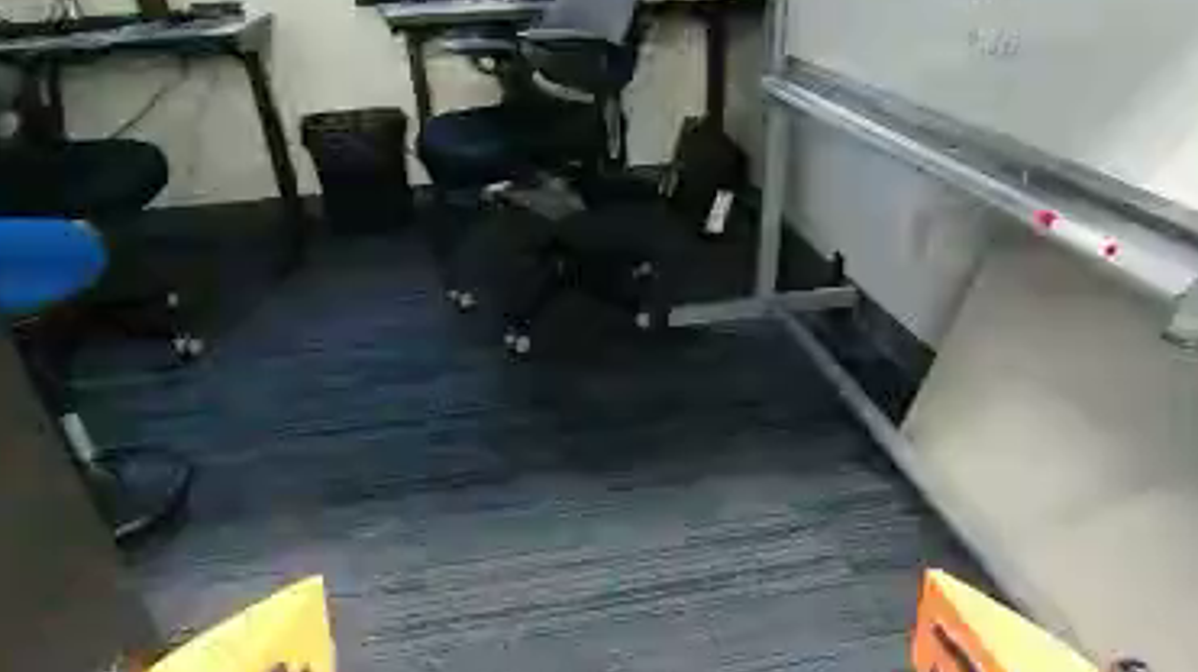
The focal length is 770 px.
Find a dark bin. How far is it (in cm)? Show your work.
Pixel: (356, 147)
Endpoints: (321, 175), (404, 168)
Size in the image = √((404 - 321)² + (175 - 168)²) = 83 px
Real size ≈ 29.9 cm
Distance from the camera = focal length · real size / size in the image = 770 · 29.9 / 83 = 277.4 cm
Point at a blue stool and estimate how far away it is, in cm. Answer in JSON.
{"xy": [40, 263], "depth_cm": 123.5}
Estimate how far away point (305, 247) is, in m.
2.769
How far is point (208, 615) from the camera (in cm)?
132.2
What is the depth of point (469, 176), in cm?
190.3
